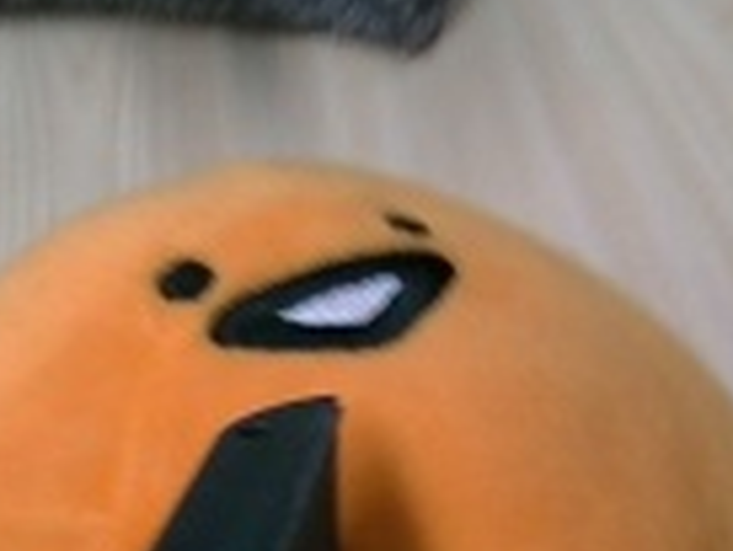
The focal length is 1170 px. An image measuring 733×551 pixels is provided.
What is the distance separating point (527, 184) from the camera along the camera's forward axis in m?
0.277

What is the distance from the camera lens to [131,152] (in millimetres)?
315

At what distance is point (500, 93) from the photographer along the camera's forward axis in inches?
11.84

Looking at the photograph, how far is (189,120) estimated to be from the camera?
320mm

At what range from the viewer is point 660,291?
9.73 inches

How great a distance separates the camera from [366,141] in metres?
0.299

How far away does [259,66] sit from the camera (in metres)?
0.329

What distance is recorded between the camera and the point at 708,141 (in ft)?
0.901

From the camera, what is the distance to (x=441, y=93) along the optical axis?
30.6 cm
